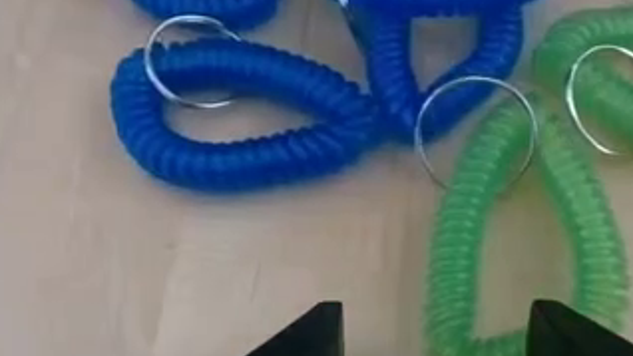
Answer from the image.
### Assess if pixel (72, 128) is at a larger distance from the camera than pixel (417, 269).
Yes

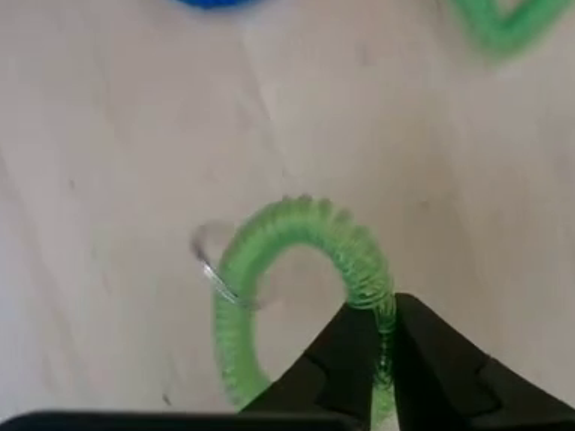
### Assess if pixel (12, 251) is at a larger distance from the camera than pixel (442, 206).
Yes

